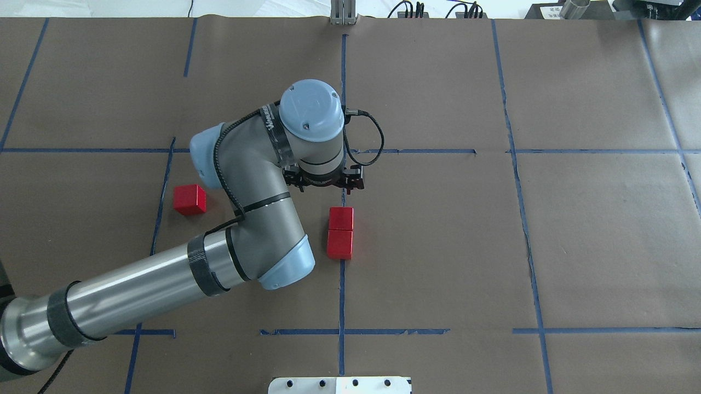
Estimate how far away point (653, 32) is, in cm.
102.8
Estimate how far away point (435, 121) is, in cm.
92.8
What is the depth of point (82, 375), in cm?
71.9
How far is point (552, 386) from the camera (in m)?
0.727
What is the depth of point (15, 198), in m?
0.849
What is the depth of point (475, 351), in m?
0.743
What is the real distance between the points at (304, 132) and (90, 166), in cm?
68.1
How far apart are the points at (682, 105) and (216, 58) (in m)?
1.169
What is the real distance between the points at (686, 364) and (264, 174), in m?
0.872
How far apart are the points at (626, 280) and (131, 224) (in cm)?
105.4
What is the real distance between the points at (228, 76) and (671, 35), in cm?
117.9
